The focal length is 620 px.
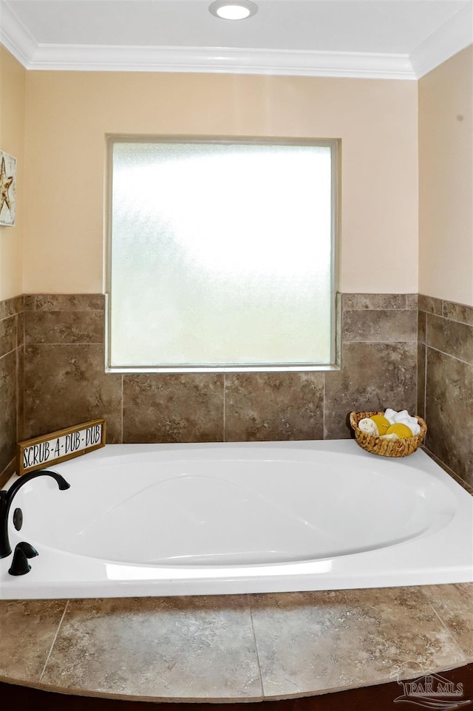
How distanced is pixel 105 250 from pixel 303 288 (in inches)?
37.5

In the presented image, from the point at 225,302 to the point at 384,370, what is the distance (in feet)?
2.72

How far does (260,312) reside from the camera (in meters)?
2.97

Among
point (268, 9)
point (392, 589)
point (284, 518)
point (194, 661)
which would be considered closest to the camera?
point (194, 661)

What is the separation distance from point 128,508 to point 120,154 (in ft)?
5.24

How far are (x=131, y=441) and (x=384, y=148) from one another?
5.90 feet

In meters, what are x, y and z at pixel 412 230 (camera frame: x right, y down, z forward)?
(0.83, -0.59, 2.91)

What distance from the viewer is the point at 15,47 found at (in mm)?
2492

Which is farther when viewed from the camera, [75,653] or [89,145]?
[89,145]

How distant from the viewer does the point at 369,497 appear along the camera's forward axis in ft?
8.46

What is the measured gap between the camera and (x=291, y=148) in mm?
2916

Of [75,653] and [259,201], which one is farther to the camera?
[259,201]

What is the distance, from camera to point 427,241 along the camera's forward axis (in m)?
2.82

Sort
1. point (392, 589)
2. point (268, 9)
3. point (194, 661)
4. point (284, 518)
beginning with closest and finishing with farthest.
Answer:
point (194, 661), point (392, 589), point (268, 9), point (284, 518)

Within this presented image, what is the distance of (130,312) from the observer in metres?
2.93

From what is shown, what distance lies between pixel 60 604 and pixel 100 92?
2129mm

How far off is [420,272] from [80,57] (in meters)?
1.80

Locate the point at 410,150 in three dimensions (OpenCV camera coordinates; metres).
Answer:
(0.81, -0.96, 2.88)

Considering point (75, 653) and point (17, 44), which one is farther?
point (17, 44)

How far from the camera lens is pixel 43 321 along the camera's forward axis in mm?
2801

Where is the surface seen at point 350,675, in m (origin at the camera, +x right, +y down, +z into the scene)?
(0.27, 0.75, 1.44)

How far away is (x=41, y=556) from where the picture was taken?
1.79 m

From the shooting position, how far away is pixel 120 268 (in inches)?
115
